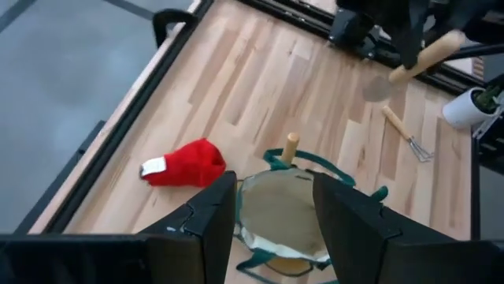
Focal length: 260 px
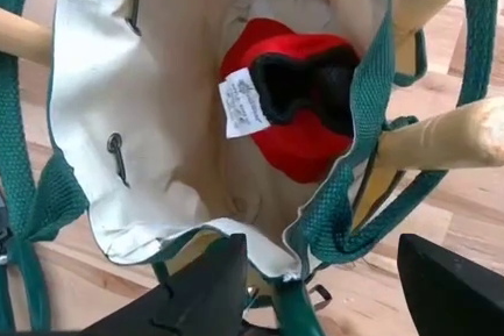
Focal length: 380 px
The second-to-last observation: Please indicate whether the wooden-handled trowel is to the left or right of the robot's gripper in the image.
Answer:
Right
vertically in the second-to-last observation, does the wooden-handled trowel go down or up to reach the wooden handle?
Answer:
Down
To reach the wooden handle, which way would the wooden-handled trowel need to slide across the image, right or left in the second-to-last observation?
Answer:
Left
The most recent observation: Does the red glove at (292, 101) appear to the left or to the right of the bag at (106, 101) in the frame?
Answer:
Right
